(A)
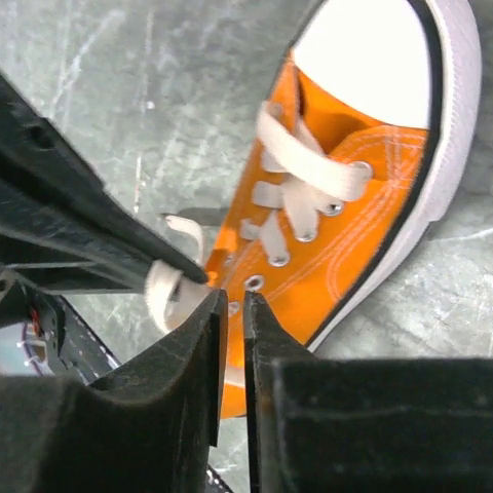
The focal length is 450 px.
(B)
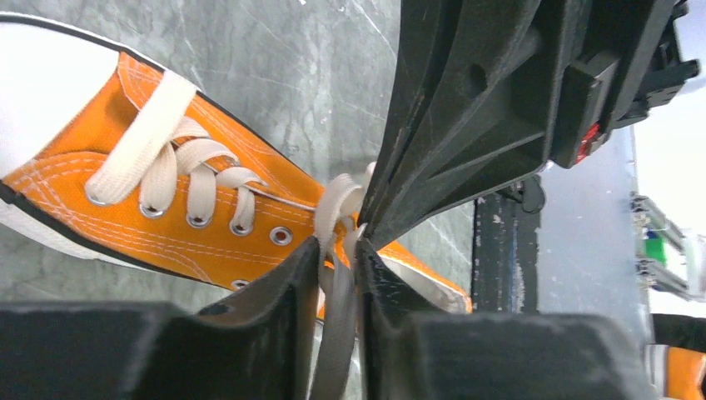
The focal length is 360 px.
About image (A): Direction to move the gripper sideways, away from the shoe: left.
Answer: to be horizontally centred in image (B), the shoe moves right.
